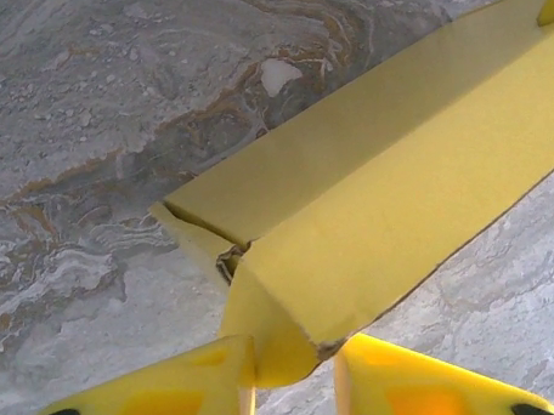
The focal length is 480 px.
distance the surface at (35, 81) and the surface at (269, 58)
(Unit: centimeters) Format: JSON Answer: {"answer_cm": 11.2}
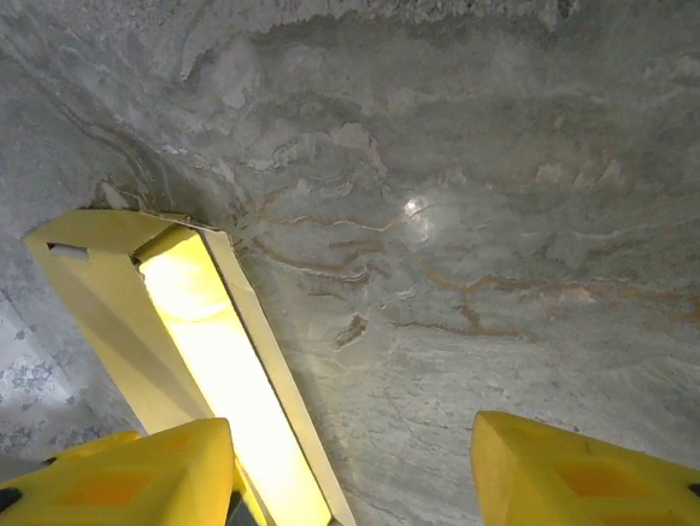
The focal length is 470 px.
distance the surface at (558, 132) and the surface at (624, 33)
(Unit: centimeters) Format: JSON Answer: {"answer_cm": 2.0}
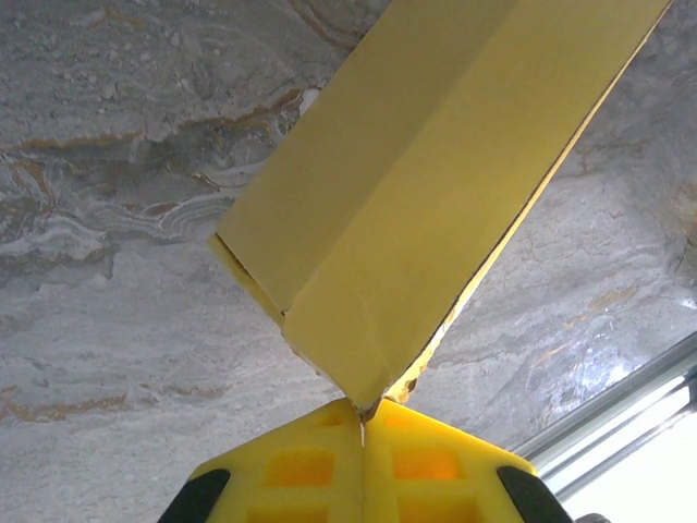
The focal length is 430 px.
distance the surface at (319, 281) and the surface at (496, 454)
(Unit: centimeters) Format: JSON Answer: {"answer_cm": 4.2}
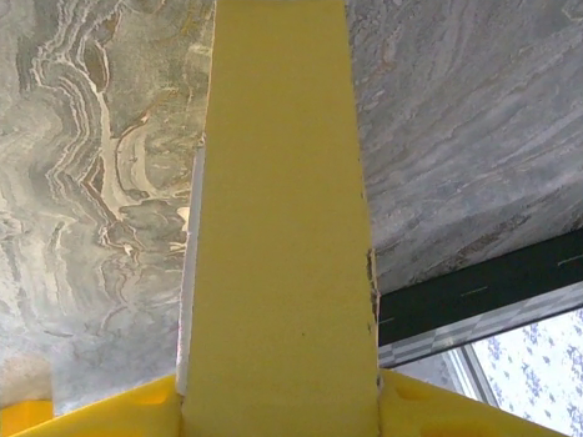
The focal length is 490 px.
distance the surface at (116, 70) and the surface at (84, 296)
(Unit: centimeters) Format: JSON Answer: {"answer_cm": 16.1}
